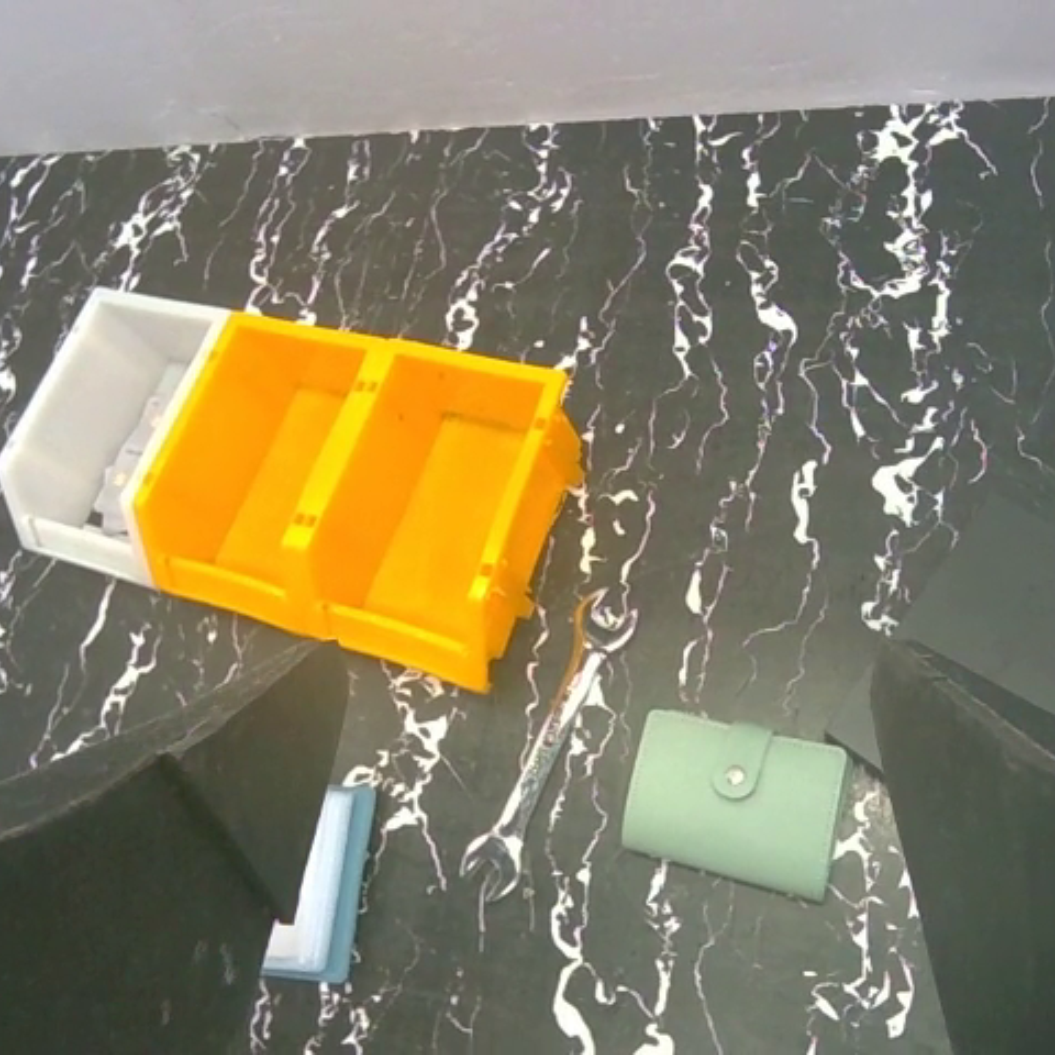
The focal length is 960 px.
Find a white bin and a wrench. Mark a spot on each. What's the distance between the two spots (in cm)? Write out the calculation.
White bin: at (141, 339), depth: about 68.2 cm
Wrench: at (601, 620), depth: about 56.2 cm
Difference across the image: about 38.4 cm
Depth difference = 68.2 - 56.2 = 12.0 cm
Straight-line distance = sqrt(difference across the image^2 + depth difference^2) = sqrt(38.4^2 + 12.0^2) = 40.2 cm
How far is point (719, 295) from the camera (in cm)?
62.8
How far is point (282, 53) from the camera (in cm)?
71.2
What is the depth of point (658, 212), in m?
0.67
